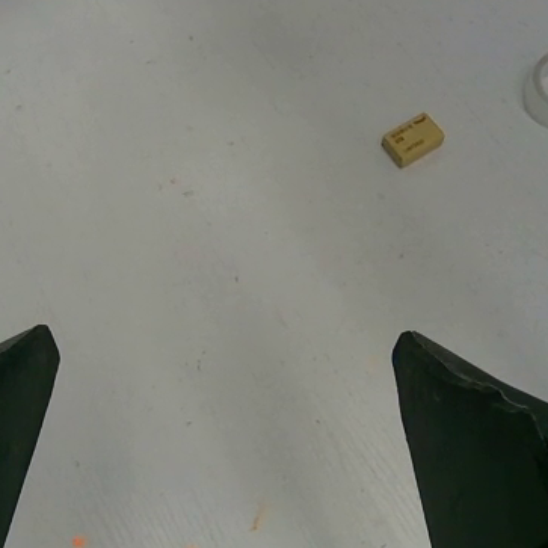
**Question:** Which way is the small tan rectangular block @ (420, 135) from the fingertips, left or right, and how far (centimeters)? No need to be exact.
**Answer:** 11 cm to the right

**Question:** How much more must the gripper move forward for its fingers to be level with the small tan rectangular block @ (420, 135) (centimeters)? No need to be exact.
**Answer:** 22 cm

